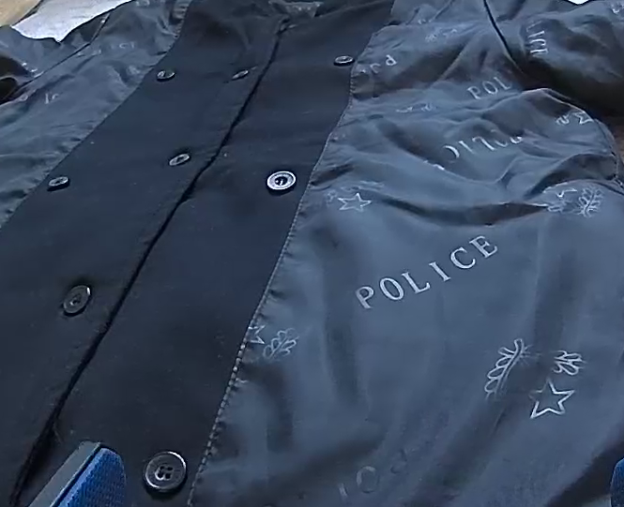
**Check: the point at (284, 220) nearer than 20 cm to camera?
A) Yes B) No**
B

**the point at (527, 138) further from lens than the point at (447, 100)
A) Yes B) No**
B

**Next, the distance between the point at (284, 220) and the point at (447, 100).
A) 3.0 cm B) 13.7 cm C) 29.3 cm D) 6.4 cm**
B

**Could you estimate how far the point at (511, 44) is from the camera?
A) 20.7 cm B) 34.7 cm**
B

